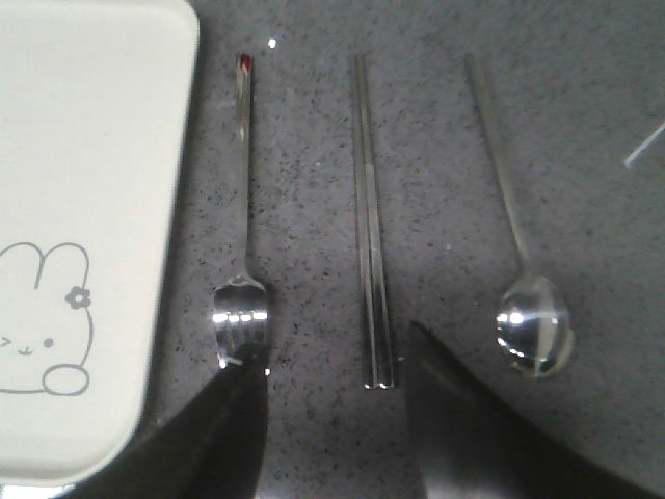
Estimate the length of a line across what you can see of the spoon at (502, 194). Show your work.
True size ≈ 18.4 cm
Endpoints: (471, 54), (544, 376)
Size in pixels = √((544 - 471)² + (376 - 54)²) = 330 px
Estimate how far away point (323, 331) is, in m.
0.246
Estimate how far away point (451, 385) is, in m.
0.090
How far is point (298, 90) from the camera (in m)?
0.292
